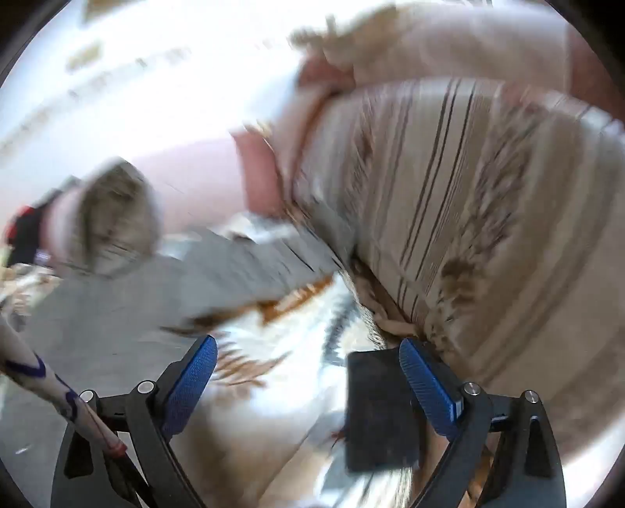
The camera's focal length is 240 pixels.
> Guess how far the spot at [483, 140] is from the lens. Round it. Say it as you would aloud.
seventeen centimetres
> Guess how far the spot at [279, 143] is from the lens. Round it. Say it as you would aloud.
seventy-six centimetres
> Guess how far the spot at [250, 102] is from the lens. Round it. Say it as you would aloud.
seventy-five centimetres
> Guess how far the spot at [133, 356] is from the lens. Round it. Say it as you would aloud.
twenty-one centimetres
